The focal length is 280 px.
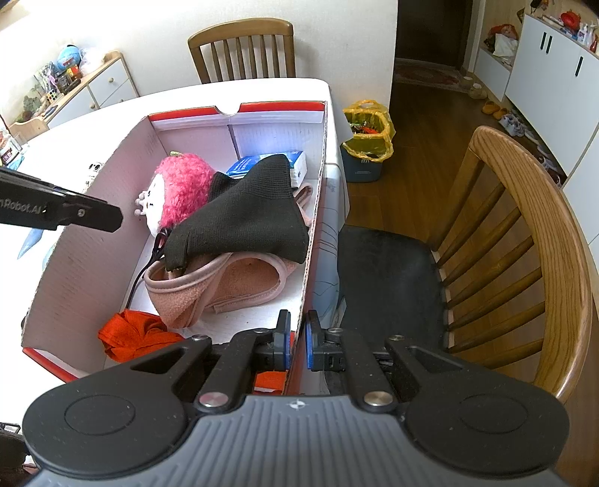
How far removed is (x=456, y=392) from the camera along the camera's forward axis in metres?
0.056

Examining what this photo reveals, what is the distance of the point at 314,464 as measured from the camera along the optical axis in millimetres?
41

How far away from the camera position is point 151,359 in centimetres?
7.4

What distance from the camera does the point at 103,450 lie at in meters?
0.034

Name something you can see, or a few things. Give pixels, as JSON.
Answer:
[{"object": "orange fabric", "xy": [135, 333]}]

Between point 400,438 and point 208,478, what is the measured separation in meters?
0.039

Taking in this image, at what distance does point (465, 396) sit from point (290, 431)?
0.043 meters

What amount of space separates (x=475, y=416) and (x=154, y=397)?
77mm

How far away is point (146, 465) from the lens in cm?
3.4

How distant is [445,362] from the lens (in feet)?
0.255

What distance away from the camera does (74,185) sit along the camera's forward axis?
0.420m

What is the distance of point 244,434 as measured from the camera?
0.160 ft

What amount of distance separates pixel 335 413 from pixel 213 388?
0.106 ft

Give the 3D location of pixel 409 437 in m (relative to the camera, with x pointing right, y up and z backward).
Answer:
(0.022, -0.038, -0.045)

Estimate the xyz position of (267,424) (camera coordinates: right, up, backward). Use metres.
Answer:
(-0.008, -0.037, -0.053)
